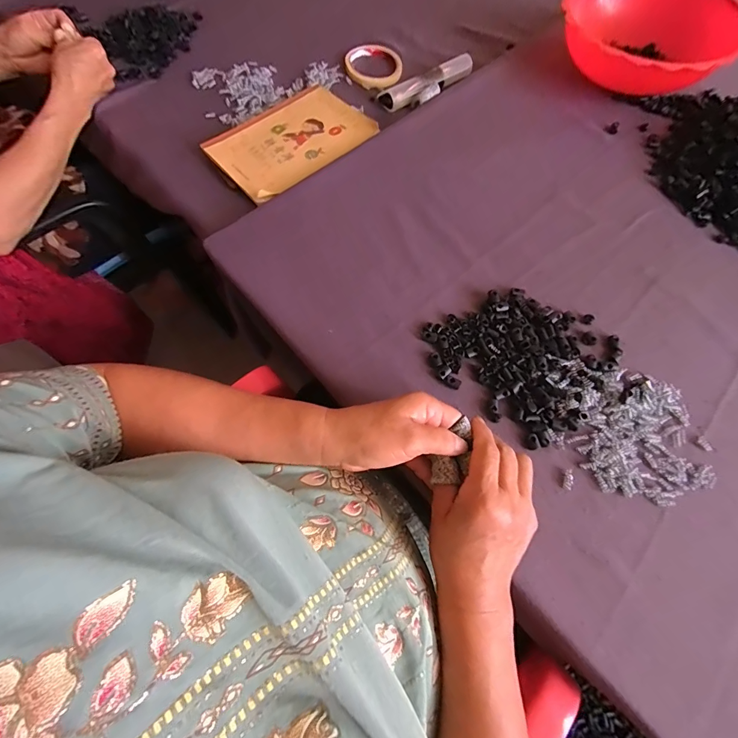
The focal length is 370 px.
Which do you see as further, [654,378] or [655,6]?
[655,6]

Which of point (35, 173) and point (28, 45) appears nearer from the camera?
point (35, 173)

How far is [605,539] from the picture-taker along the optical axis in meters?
0.330

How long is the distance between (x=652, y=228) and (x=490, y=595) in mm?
473

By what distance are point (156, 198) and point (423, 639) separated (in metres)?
0.606

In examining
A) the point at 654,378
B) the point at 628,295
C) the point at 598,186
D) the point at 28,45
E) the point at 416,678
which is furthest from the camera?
the point at 28,45

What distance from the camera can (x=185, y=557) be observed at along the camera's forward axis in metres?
0.185

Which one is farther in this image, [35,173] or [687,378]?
[35,173]

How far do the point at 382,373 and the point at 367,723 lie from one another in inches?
10.53

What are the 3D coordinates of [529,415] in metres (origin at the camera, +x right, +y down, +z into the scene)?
(0.156, 0.045, 0.360)

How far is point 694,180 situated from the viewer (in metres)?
0.470

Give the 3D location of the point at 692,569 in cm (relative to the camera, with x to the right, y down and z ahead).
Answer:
(28.1, 17.4, 32.1)

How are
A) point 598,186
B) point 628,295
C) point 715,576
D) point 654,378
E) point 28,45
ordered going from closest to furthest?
point 715,576 → point 654,378 → point 628,295 → point 598,186 → point 28,45

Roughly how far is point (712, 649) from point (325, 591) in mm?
336

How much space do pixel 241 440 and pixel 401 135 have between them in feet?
1.511

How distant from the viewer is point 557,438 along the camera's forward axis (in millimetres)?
358

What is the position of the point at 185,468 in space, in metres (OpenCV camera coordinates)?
(-0.110, 0.059, 0.222)

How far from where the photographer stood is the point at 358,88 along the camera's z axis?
598 millimetres

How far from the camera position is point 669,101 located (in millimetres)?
543

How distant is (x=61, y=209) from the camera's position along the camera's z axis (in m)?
0.513

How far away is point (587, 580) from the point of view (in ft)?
1.042

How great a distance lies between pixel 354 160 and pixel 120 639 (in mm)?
525

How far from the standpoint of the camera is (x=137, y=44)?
0.612m
